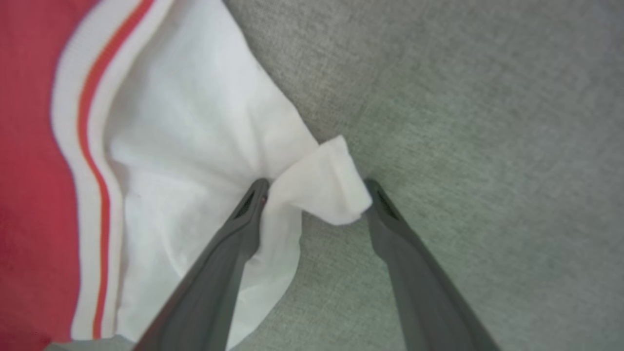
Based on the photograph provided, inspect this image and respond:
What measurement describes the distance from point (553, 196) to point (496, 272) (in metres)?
0.042

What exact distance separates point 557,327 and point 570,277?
0.121ft

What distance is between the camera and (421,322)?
60mm

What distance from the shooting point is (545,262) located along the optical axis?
0.340 feet

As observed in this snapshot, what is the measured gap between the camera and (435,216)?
96 mm

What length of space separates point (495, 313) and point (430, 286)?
0.088 m

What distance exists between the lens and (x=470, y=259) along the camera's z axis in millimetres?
105

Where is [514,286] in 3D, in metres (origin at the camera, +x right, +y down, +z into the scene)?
(0.097, 0.054, 0.109)

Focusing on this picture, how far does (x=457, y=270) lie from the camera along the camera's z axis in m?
0.108

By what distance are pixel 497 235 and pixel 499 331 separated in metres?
0.060

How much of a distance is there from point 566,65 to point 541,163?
0.035 m

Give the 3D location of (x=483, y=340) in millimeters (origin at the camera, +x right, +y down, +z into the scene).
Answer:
(38, 37, 50)

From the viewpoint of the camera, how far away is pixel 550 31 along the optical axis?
7.1 cm

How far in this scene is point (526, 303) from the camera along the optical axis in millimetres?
111

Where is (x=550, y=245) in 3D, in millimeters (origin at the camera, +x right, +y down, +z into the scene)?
(107, 32, 101)

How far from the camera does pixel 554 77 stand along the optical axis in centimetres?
7.6

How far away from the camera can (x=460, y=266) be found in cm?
10.7

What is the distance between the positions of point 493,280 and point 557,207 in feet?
0.139
